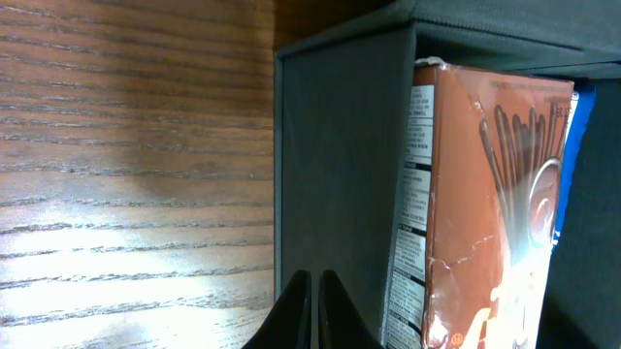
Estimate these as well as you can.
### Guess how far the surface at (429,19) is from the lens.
68 mm

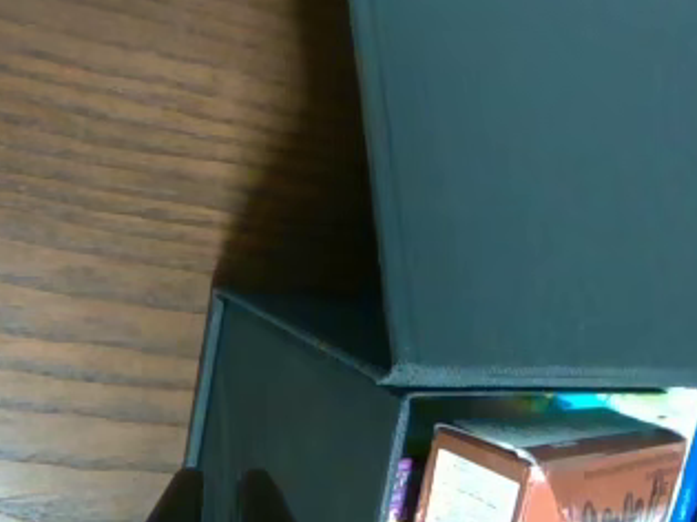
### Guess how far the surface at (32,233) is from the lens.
168 mm

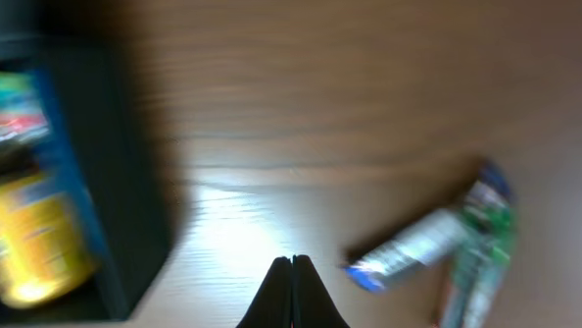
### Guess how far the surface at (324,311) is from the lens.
61 mm

